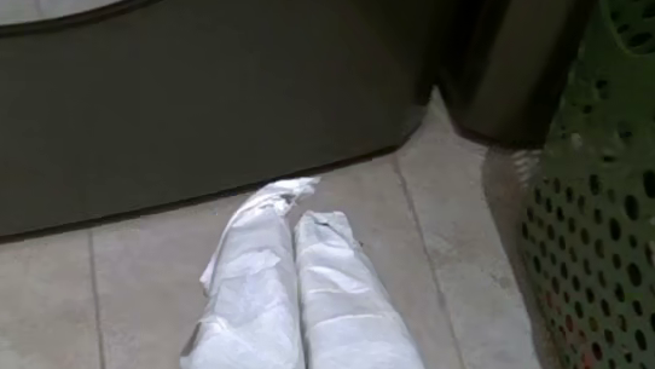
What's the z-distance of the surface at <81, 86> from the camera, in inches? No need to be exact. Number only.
24
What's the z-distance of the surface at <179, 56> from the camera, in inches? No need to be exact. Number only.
25
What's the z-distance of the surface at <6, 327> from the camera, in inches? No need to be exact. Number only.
29
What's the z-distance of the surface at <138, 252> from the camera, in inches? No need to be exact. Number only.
31
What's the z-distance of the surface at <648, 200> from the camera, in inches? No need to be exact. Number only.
21
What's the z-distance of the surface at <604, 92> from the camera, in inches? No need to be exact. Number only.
23
